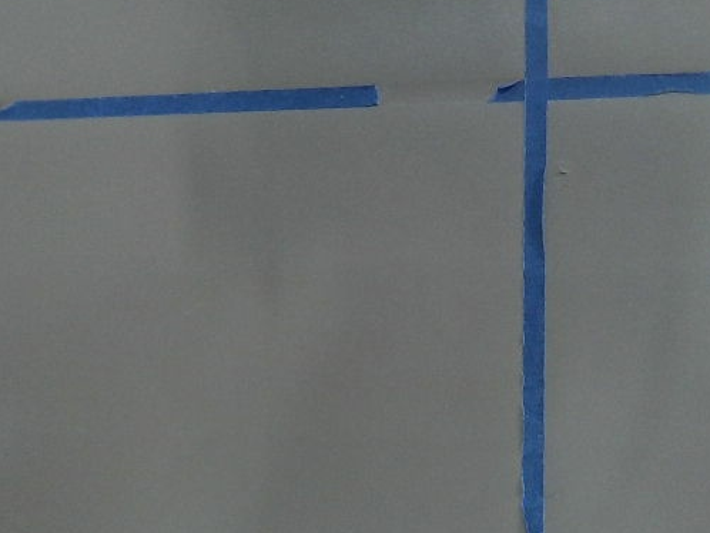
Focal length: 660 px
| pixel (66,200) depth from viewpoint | 0.337 m |
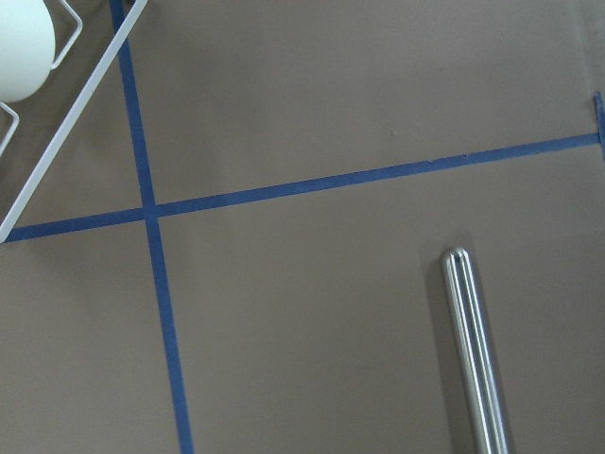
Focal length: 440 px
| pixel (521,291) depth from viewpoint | 0.378 m |
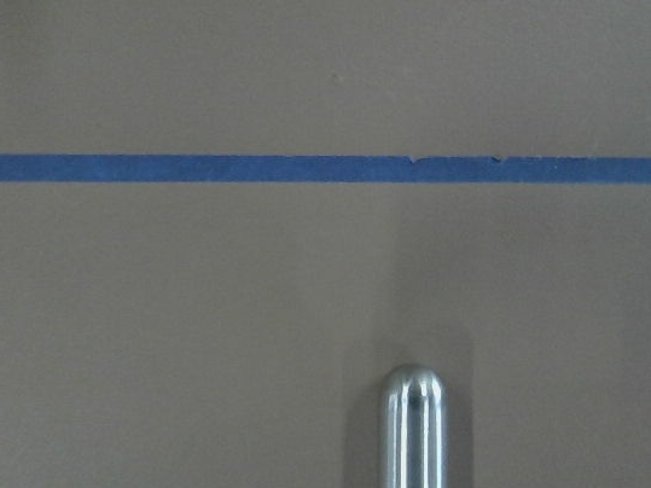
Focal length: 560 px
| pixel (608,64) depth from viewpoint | 0.191 m |
